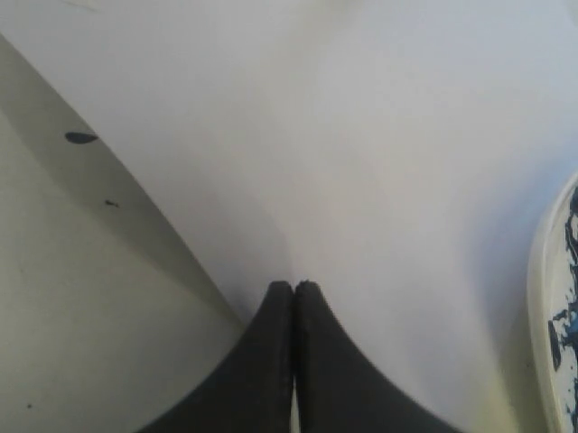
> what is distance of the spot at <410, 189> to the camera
17.3 cm
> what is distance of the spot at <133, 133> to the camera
12.2 cm
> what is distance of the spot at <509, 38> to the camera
24.8 cm
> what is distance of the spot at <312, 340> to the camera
8.6 cm
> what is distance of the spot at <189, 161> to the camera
12.8 cm
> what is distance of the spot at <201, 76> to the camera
13.8 cm
